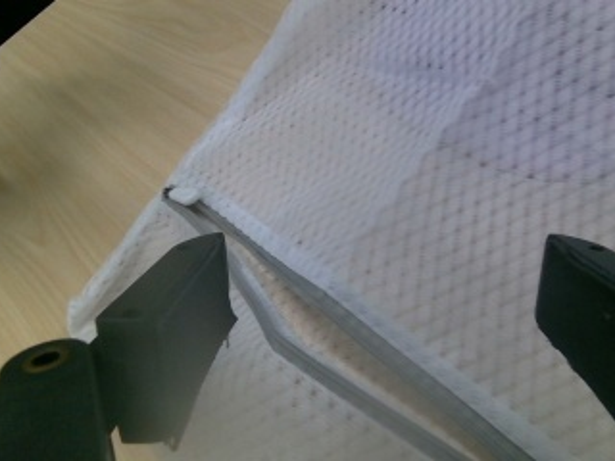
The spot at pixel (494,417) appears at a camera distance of 14 cm.
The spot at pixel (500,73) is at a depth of 18 cm.
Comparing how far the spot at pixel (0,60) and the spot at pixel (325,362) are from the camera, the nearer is the spot at pixel (325,362).
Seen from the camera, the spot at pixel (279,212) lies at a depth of 21 cm.
